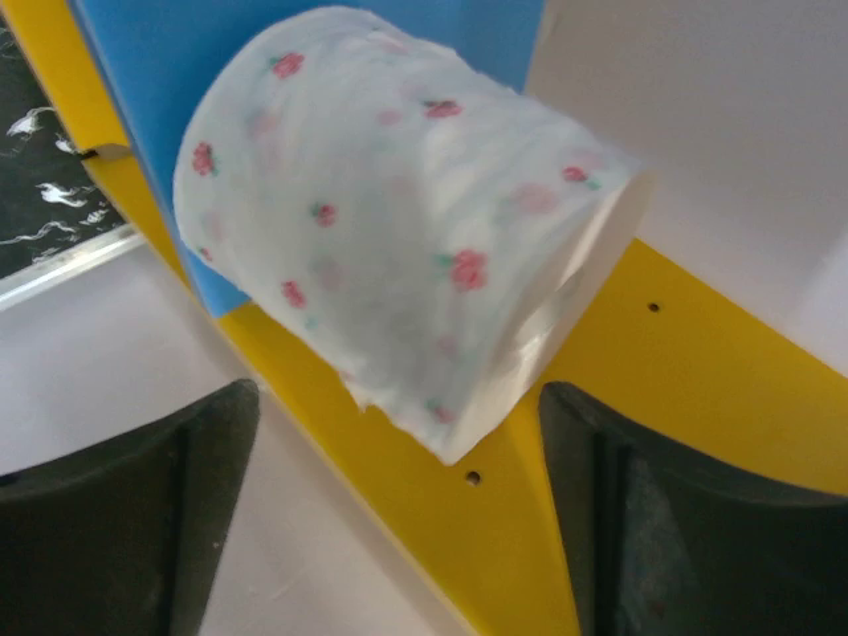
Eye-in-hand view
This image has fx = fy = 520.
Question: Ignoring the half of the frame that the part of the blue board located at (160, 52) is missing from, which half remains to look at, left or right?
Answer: left

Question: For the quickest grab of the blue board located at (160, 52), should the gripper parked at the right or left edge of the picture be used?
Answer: left

